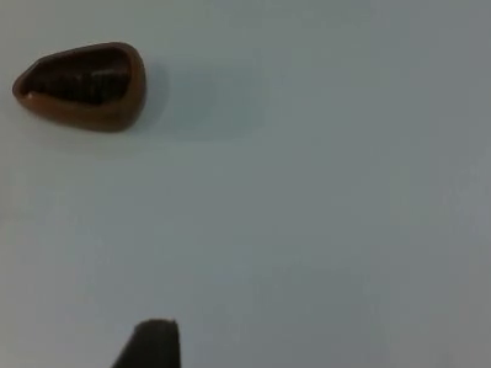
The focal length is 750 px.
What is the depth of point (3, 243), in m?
0.47
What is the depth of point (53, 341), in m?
0.42
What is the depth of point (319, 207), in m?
0.48
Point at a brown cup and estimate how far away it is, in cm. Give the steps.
Position in the image: (87, 88)
Edges: (12, 86), (145, 86)
Size in pixels = 145 − 12 = 133 px
Physical size ≈ 9.4 cm
Depth = focal length × physical size ÷ size in pixels = 750 × 9.4 ÷ 133 = 53.0 cm
